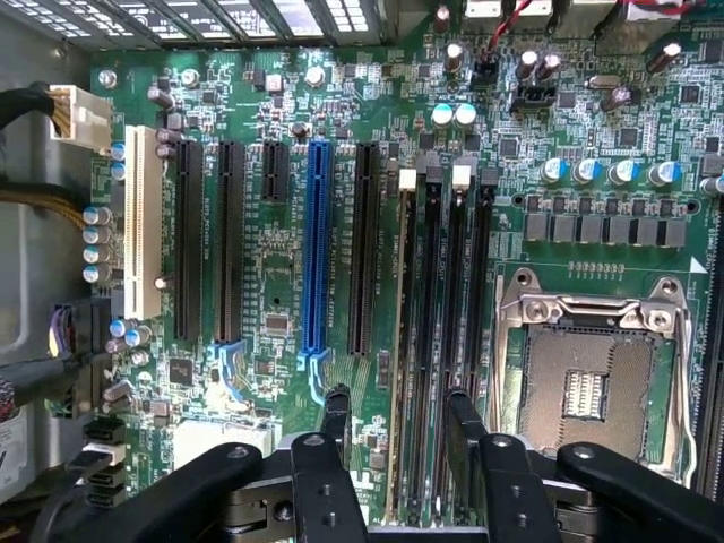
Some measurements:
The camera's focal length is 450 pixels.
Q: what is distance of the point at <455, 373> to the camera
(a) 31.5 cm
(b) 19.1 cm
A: b
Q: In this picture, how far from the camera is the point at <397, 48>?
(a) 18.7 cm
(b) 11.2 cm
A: a
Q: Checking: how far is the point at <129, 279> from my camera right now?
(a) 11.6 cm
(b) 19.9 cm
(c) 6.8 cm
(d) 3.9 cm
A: b
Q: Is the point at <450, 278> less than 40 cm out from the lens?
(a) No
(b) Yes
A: b
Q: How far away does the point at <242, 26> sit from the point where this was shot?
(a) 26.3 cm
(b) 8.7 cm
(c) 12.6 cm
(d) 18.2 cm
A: d
